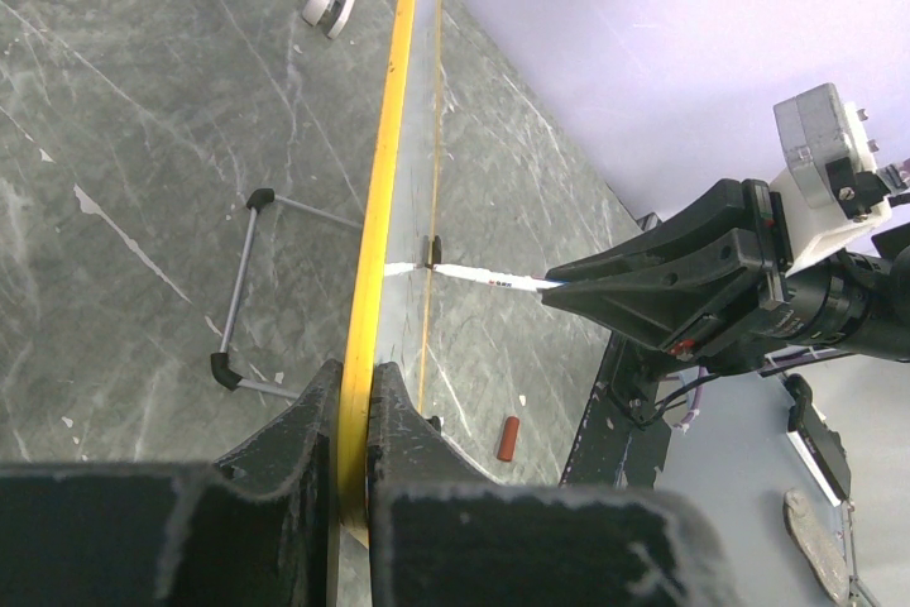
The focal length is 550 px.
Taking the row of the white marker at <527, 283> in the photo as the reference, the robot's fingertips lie below it.
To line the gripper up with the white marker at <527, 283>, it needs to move 10.1 cm right.
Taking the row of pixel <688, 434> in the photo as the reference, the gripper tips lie above it.
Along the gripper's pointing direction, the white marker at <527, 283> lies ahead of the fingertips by 16.1 cm.
